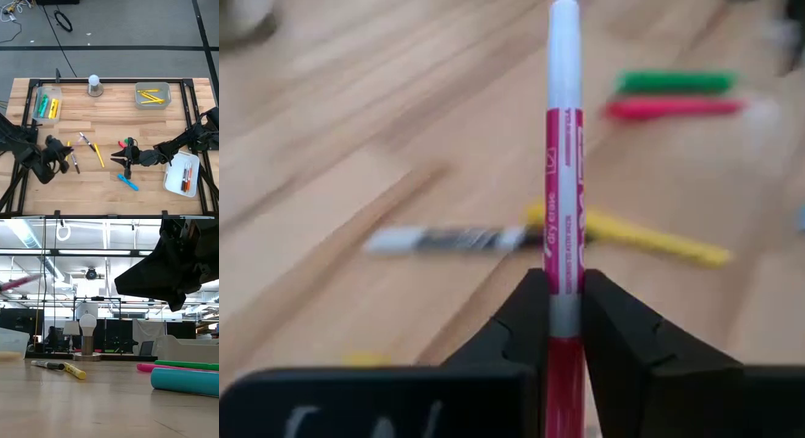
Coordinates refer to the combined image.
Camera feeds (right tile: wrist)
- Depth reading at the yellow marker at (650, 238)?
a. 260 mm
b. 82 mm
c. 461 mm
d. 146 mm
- a
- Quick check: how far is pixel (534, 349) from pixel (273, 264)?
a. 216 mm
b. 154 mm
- a
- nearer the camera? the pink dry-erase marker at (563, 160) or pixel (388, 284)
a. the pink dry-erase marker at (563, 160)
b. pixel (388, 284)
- a
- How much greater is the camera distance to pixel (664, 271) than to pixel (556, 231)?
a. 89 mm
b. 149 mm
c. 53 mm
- b
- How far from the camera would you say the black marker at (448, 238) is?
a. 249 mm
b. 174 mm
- a
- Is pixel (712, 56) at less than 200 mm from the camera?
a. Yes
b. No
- b
